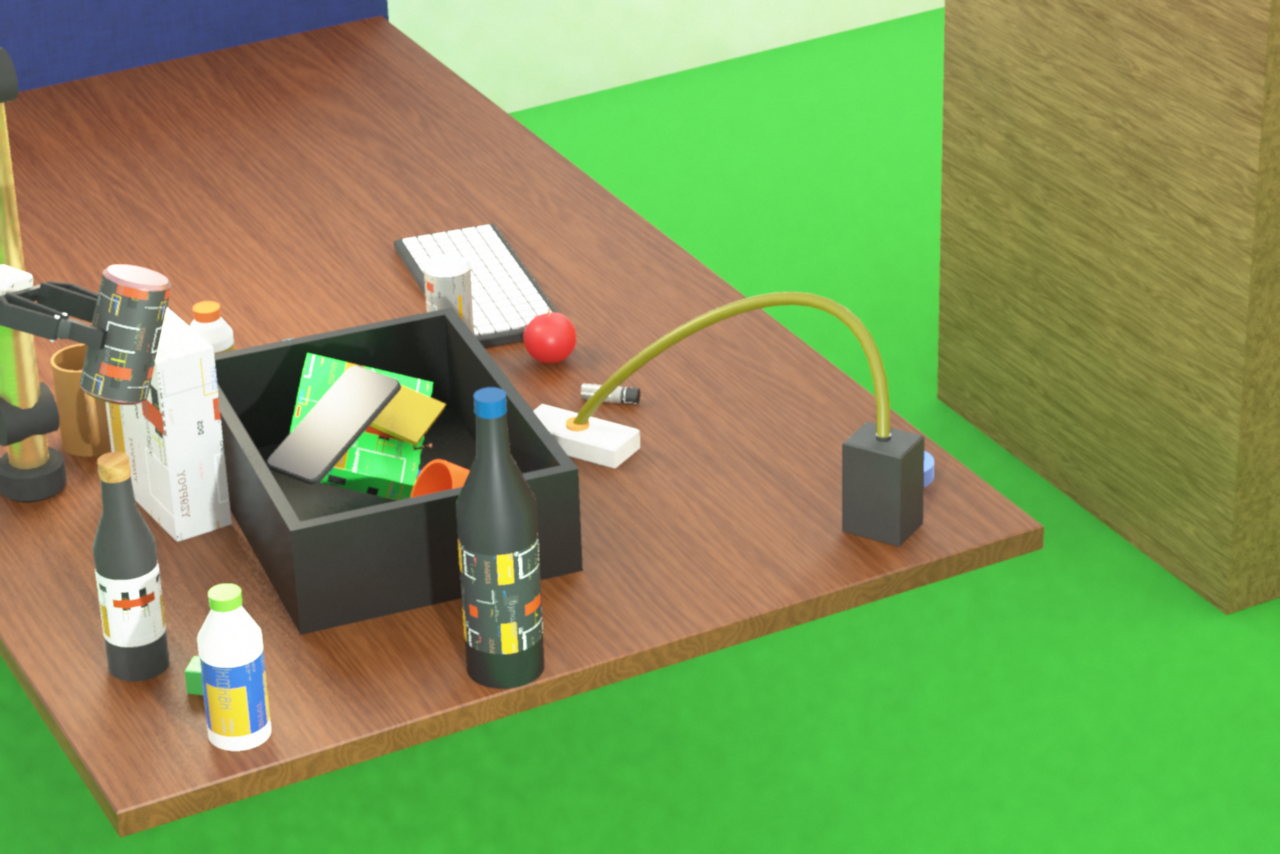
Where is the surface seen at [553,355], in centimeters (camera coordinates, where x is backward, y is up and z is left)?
(-359.7, 8.2, 9.9)

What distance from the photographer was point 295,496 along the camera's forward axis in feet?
11.032

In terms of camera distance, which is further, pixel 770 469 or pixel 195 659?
pixel 770 469

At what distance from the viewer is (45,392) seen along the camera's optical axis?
10.988 feet

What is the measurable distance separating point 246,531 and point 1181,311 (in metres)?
1.575

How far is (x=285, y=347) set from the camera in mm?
3417

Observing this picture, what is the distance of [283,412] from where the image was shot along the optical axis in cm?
345.2

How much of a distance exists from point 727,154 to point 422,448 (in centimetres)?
264.7

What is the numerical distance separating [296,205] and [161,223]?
17.3 centimetres

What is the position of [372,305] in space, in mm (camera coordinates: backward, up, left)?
(-3769, 146, 321)

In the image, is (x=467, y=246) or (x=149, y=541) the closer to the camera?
(x=149, y=541)

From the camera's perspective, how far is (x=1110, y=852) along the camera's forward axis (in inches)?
155.02

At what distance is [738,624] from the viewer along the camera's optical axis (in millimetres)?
3129

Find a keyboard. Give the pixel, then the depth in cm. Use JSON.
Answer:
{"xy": [493, 280], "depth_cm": 378.1}

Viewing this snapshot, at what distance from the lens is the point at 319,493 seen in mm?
3367

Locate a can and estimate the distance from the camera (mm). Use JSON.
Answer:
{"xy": [128, 334], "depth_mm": 2980}

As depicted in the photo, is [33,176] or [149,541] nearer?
[149,541]

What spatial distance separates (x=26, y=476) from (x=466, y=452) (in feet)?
1.552

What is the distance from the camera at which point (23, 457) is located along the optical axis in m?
3.360
